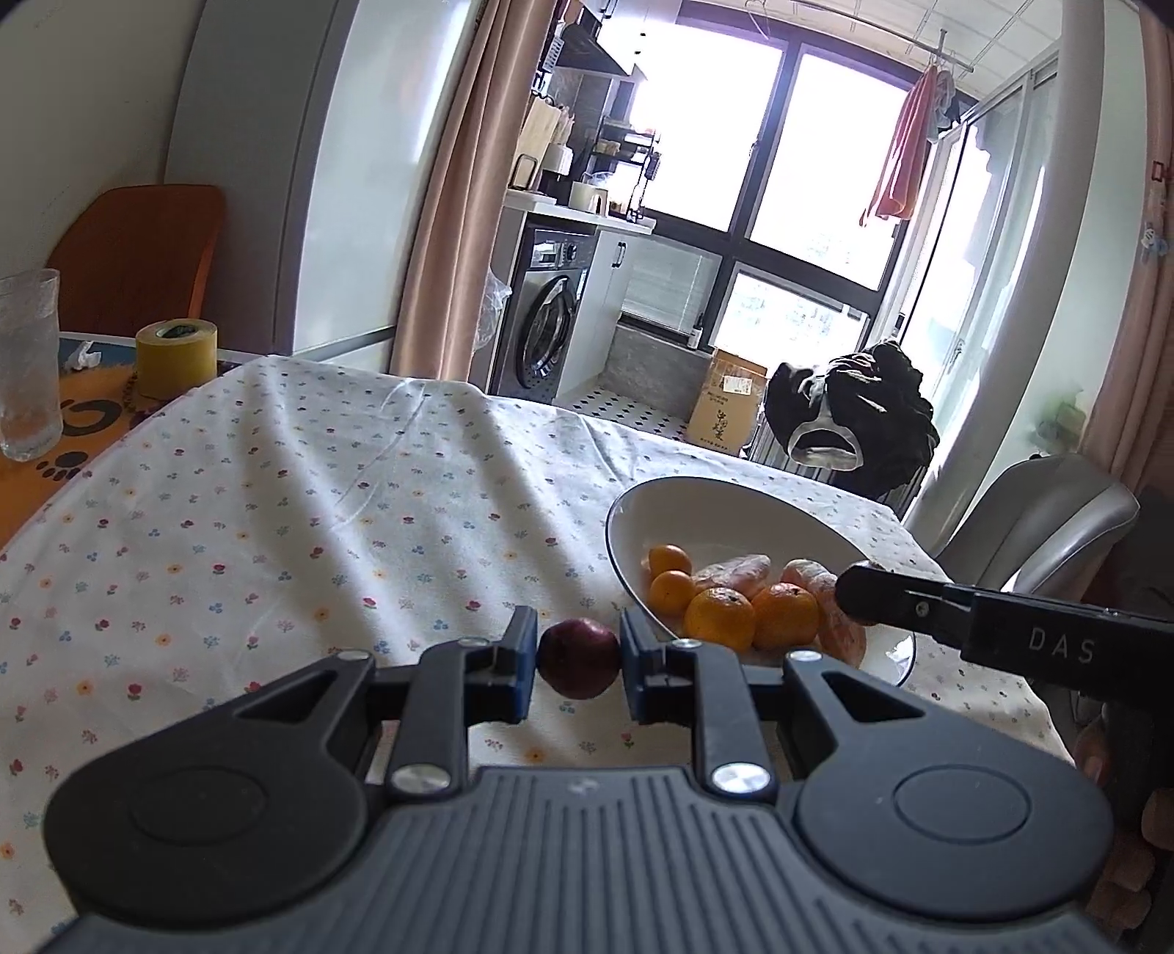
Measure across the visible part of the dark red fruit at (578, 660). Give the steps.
Physical span ~ 2.0 cm
Opposite edges: (578, 618), (578, 700)
Apparent span = 700 - 618 = 82 px
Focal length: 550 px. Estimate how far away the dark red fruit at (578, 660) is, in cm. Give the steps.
Depth = focal length * physical span / apparent span = 550 * 2.0 / 82 = 13.4 cm
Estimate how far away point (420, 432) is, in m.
0.423
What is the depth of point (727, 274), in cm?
258.8
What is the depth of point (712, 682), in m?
0.085
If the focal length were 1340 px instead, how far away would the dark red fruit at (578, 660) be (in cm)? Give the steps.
Depth = focal length * physical span / apparent span = 1340 * 2.0 / 82 = 32.7 cm
